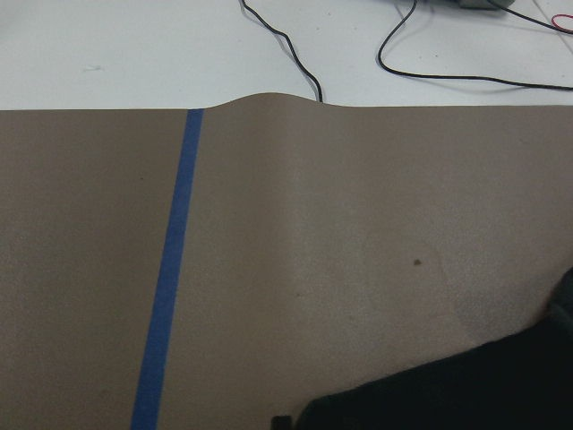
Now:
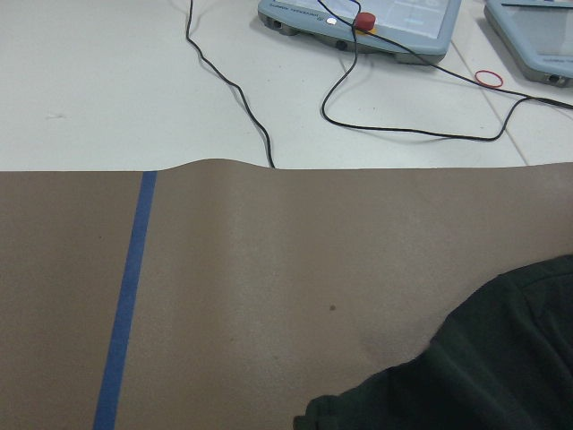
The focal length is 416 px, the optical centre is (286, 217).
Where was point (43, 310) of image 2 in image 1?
[79, 257]
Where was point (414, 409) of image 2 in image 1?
[528, 385]
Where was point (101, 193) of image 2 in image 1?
[142, 132]
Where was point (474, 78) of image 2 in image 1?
[551, 22]
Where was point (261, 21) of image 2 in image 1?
out of view
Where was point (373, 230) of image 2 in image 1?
[460, 174]
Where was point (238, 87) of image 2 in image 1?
[285, 35]
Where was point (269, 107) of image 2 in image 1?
[320, 57]
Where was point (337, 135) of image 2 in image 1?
[396, 85]
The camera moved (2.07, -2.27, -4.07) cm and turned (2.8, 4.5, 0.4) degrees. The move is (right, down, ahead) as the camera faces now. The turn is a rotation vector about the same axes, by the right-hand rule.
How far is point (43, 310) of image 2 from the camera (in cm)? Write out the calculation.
In image 1: (79, 257)
Lens distortion: small
With the camera's turn undone = (79, 257) rotated by (-2.8, -4.5, -0.4) degrees = (35, 282)
Shift in y = 282 - 310 = -28 px
Pixels from centre = 282 - 217 = 65 px
Depth = (focal length × move down - pixels from centre × move ahead) / shift = (416 × (-2.27) - 65 × (-4.07)) / (-28) = (-944.32 - (-264.55)) / (-28) = -679.77 / (-28) = 24.3 cm
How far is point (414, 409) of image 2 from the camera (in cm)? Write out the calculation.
In image 1: (528, 385)
Lens distortion: small
With the camera's turn undone = (528, 385) rotated by (-2.8, -4.5, -0.4) degrees = (492, 400)
Shift in x = 492 - 414 = 78 px
Pixels from centre = 492 - 286 = 206 px
Depth = (focal length × move right - pixels from centre × move ahead) / shift = (416 × 2.07 - 206 × (-4.07)) / 78 = (861.12 - (-838.42)) / 78 = 1699.54 / 78 = 21.8 cm
